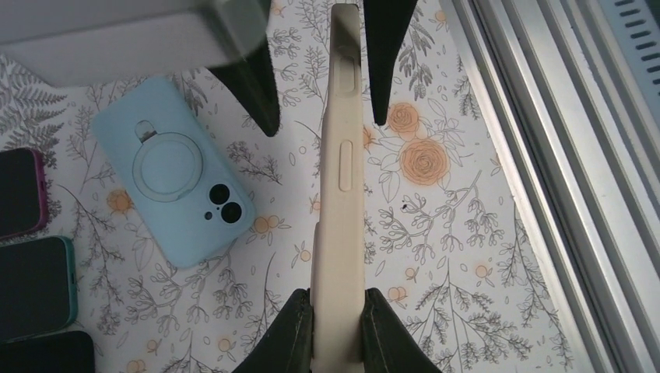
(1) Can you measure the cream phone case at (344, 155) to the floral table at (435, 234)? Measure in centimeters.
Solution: It comes to 19.0 cm.
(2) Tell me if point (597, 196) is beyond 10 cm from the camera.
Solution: yes
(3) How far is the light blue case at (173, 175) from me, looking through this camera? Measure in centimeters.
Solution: Looks like 26.5 cm.
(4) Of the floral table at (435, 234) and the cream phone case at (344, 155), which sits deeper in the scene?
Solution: The more distant is the floral table.
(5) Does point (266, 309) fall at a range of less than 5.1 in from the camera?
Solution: no
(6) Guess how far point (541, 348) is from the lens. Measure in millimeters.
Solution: 248 mm from the camera.
